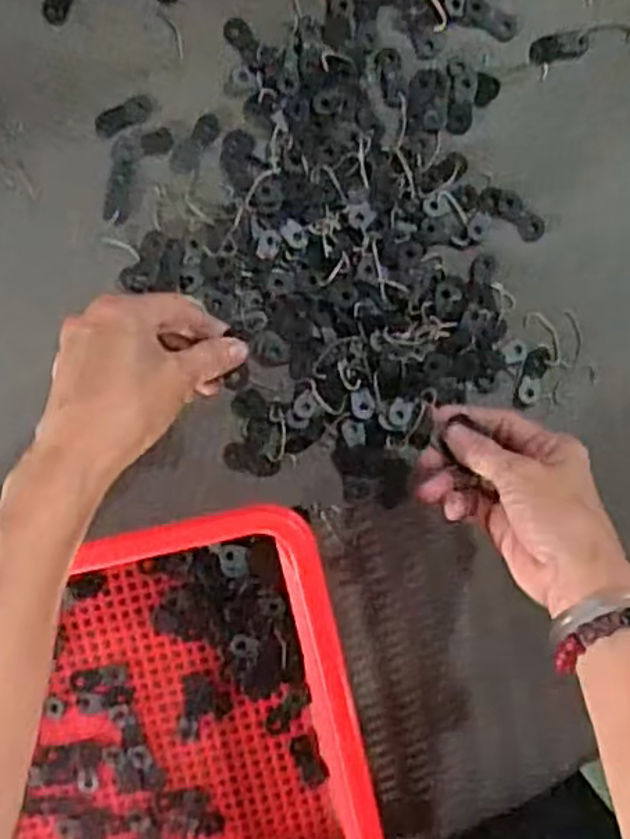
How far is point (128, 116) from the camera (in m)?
0.529
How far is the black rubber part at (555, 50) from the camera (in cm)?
53.1
